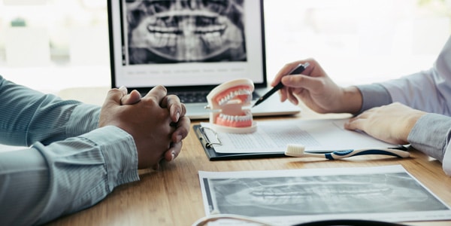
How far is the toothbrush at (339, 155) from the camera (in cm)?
97.1
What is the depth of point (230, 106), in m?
1.173
